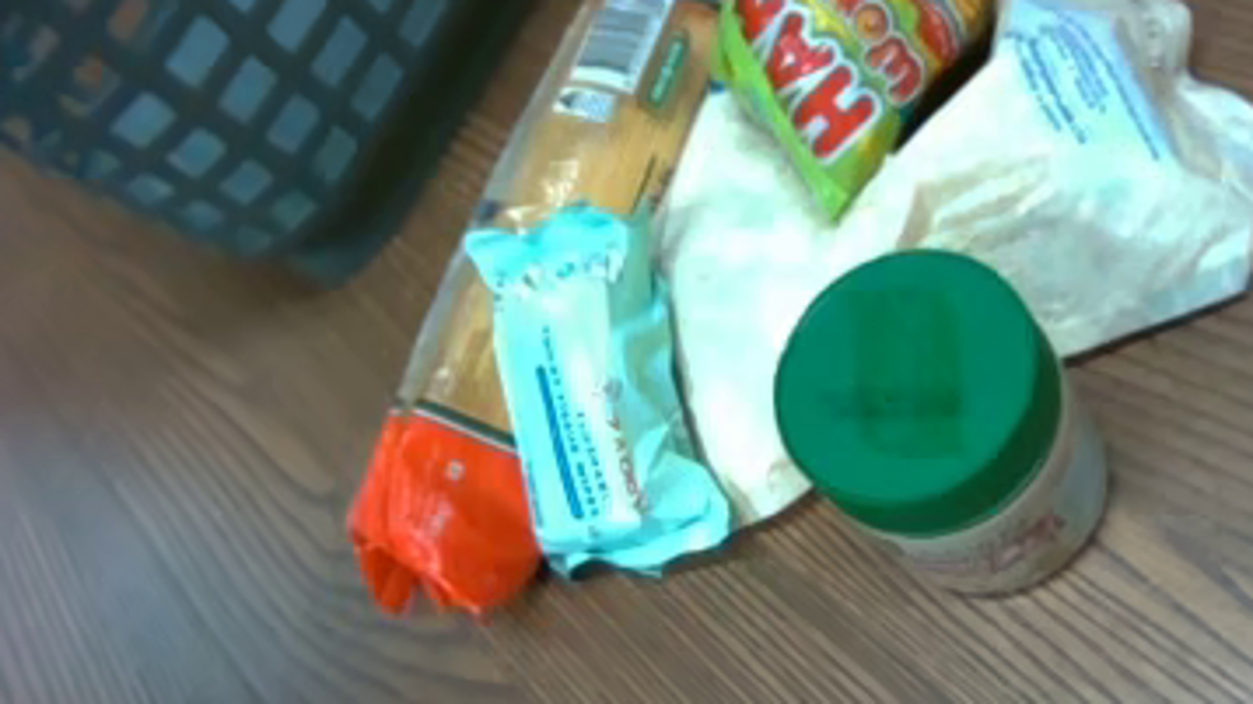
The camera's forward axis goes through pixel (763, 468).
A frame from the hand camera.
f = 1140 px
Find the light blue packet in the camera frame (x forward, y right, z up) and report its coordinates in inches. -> (13.7, -1.7, -0.2)
